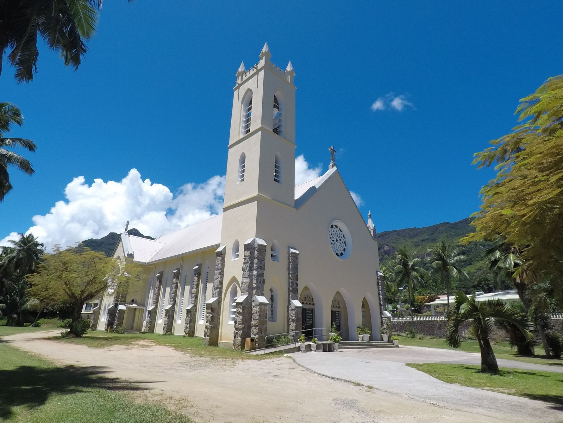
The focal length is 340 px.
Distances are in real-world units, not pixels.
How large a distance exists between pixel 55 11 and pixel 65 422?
35.2 feet

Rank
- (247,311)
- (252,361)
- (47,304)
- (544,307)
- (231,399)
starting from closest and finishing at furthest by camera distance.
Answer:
1. (231,399)
2. (544,307)
3. (252,361)
4. (247,311)
5. (47,304)

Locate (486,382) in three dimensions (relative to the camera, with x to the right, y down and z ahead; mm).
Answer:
(5713, 4770, 9843)

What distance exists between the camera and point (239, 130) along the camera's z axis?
24.3 metres

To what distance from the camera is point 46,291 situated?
72.2ft

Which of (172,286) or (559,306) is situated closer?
(559,306)

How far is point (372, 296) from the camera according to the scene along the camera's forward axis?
2714cm

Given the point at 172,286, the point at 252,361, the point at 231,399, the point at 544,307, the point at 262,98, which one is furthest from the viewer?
the point at 172,286

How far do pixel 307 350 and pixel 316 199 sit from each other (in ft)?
34.8

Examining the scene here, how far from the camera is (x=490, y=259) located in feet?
85.5

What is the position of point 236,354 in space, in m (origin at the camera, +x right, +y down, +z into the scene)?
(-2.11, 6.61, 15.85)

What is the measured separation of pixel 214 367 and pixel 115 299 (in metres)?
21.2

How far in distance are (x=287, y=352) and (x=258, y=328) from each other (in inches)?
73.7

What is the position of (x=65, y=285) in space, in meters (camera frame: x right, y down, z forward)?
(-13.74, 4.71, 21.38)

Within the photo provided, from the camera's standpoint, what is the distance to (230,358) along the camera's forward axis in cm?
1462

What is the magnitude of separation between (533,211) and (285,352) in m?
13.7

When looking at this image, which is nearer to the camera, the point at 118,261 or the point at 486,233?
the point at 486,233

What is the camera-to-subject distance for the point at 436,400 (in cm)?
777

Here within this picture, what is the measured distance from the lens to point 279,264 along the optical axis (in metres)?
20.5

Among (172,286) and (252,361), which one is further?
(172,286)

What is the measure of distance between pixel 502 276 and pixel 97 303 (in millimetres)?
40777

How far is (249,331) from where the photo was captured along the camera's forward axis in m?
17.8

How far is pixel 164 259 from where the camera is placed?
2968 centimetres
